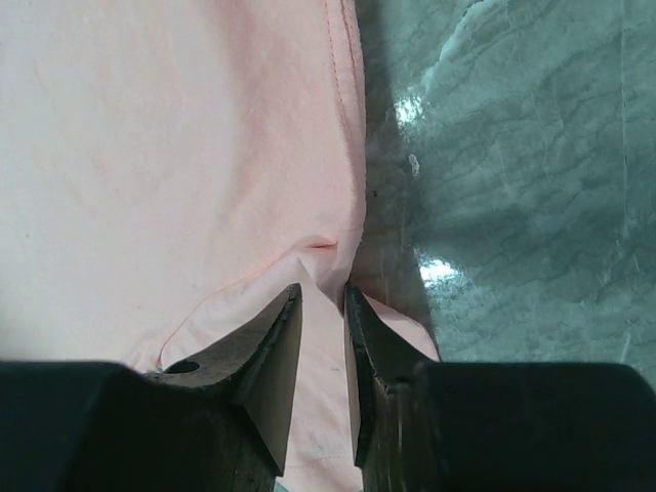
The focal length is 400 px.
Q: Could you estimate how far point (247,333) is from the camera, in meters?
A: About 0.10 m.
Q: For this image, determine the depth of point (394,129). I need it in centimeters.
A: About 16 cm.
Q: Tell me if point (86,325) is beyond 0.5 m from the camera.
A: Nope.
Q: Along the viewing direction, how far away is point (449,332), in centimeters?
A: About 18 cm.
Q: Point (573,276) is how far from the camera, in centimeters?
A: About 15 cm.
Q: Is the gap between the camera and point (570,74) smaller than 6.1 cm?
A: Nope.
